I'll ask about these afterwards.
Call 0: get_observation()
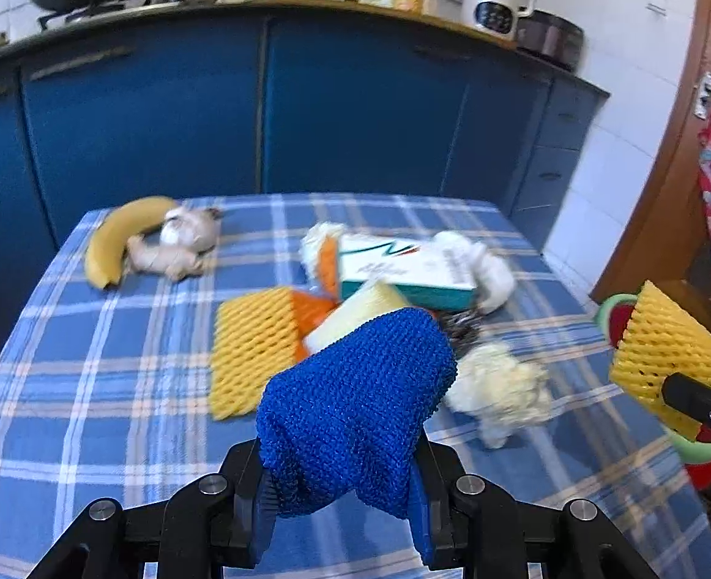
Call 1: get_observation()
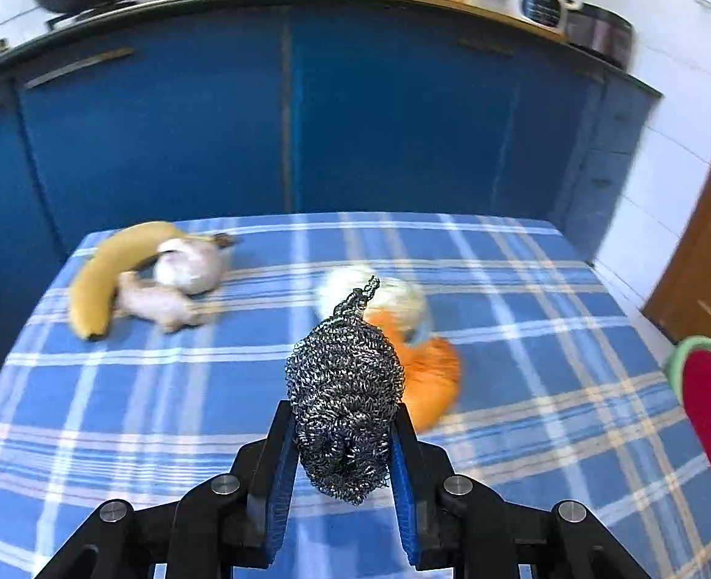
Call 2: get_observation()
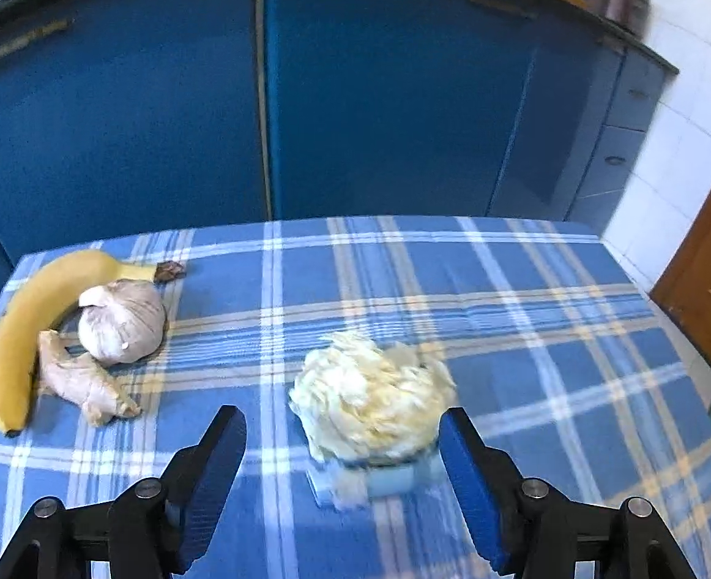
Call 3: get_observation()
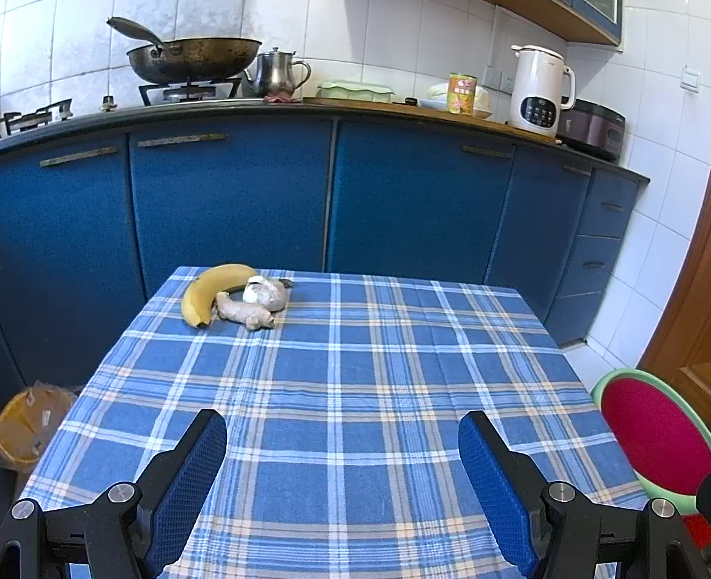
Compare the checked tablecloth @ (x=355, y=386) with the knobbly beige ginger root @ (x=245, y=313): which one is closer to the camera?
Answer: the checked tablecloth
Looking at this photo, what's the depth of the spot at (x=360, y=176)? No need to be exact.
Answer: 74 centimetres
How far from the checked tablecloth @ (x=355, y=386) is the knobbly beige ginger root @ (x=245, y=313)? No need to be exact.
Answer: 16 centimetres
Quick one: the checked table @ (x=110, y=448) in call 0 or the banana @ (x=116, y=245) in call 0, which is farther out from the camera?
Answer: the banana
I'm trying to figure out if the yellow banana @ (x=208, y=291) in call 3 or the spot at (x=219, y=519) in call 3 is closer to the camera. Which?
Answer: the spot at (x=219, y=519) in call 3
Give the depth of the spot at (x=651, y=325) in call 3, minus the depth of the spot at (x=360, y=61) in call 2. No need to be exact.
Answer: 74 centimetres
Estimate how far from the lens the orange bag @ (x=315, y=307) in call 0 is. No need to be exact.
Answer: 26 centimetres
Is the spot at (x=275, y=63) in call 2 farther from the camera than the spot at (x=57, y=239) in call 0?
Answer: no
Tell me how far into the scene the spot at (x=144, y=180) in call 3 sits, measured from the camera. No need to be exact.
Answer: 58 centimetres
